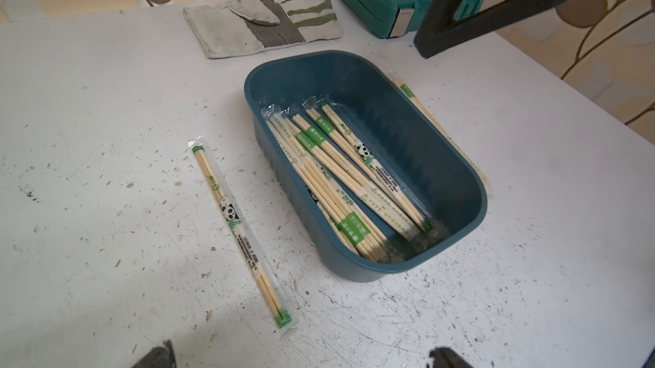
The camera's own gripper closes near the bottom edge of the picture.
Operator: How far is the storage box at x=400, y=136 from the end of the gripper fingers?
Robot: 272 millimetres
